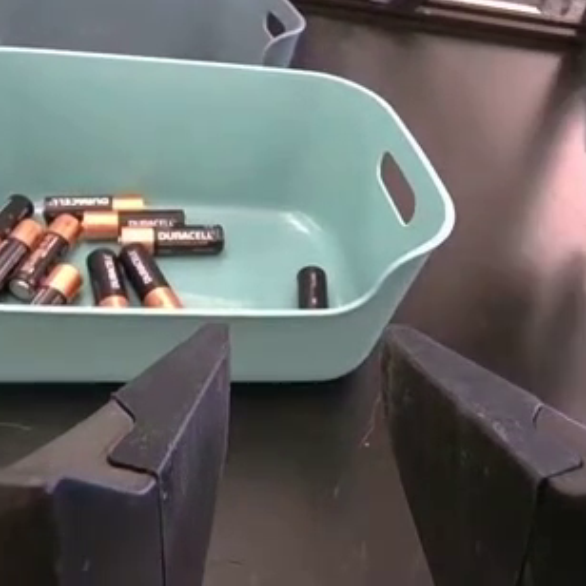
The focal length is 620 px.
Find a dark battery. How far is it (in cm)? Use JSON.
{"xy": [195, 240], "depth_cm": 31.8}
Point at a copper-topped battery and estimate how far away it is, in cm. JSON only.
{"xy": [12, 214], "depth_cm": 31.8}
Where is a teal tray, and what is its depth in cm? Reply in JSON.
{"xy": [39, 122], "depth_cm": 31.6}
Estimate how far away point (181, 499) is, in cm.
6.6
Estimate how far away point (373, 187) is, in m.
0.30
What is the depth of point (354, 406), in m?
0.26
